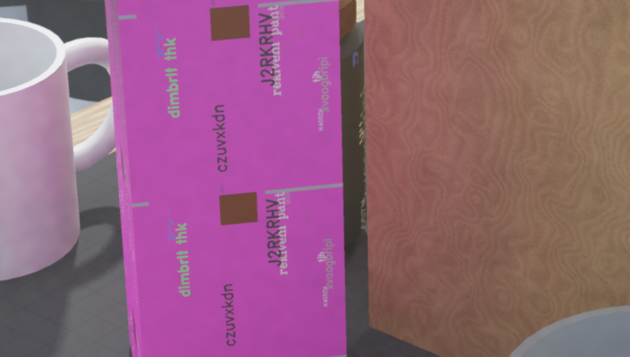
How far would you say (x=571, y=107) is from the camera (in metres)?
0.732

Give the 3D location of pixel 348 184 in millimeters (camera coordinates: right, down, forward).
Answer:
(12, 2, 861)

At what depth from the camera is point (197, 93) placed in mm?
702

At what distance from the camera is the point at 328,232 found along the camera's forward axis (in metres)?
0.732

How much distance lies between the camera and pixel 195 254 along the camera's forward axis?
728 millimetres

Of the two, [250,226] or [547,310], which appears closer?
[250,226]

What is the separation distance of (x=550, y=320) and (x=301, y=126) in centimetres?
12.0

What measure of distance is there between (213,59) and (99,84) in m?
1.718

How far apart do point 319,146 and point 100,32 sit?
1676 mm

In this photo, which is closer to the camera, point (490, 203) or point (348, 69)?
point (490, 203)

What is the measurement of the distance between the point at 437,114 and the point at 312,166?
2.69 inches

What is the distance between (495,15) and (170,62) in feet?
0.360

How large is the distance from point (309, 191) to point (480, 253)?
0.279 ft

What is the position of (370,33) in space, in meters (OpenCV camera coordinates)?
(0.018, -0.048, 0.777)

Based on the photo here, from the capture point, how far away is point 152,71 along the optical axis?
27.40 inches

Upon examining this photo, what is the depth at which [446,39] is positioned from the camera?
2.480 ft

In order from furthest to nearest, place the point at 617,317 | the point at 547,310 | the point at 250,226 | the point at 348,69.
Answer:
the point at 348,69 > the point at 547,310 > the point at 250,226 > the point at 617,317

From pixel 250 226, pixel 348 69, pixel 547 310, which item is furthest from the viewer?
pixel 348 69

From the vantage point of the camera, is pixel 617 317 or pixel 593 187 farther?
pixel 593 187

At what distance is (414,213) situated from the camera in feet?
2.614

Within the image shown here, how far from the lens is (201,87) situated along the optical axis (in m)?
0.701

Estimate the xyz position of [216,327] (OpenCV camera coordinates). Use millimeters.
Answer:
(-31, 47, 741)

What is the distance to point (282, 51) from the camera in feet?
2.296
